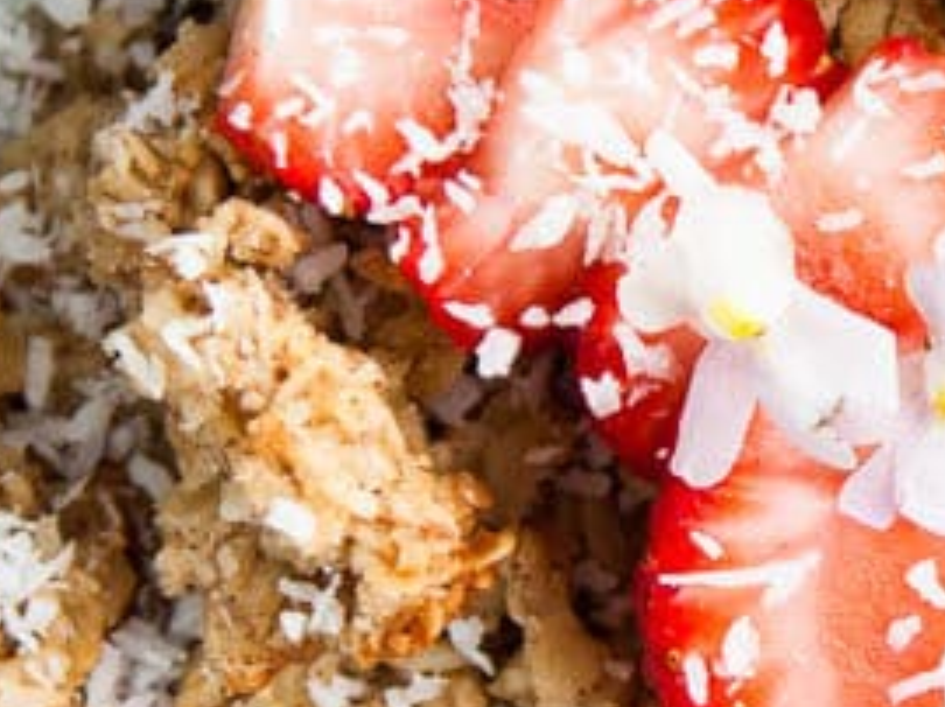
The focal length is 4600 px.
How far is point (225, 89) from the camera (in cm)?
28.5
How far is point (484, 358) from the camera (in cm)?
28.3
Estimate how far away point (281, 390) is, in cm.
27.5
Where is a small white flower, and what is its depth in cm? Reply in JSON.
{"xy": [750, 327], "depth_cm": 27.2}
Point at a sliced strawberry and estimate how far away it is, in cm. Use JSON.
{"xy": [880, 673], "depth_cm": 28.6}
